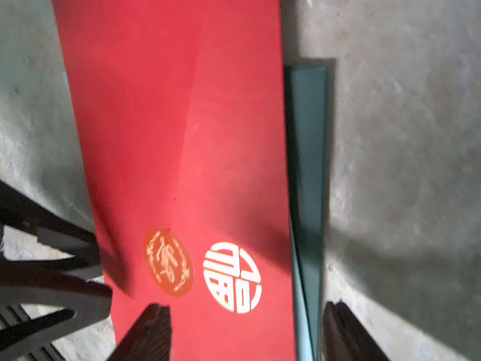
the dark green envelope seen at (x=308, y=152) distance (gripper tips) (millimeters)	52
